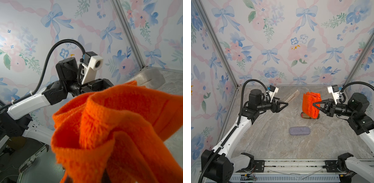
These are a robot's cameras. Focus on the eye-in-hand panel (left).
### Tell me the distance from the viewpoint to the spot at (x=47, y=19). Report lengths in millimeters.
The camera is separated from the spot at (x=47, y=19) by 600 mm.

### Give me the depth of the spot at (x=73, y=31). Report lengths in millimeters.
The camera sees the spot at (x=73, y=31) at a depth of 666 mm.

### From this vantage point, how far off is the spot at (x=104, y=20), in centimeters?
The z-distance from the camera to the spot at (x=104, y=20) is 71.5 cm.

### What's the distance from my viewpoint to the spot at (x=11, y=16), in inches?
The spot at (x=11, y=16) sits 21.5 in from the camera.

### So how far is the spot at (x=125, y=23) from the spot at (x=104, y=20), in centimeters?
In the real scene, the spot at (x=125, y=23) and the spot at (x=104, y=20) are separated by 15.7 cm, point to point.

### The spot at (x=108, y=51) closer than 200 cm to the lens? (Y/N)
Y.

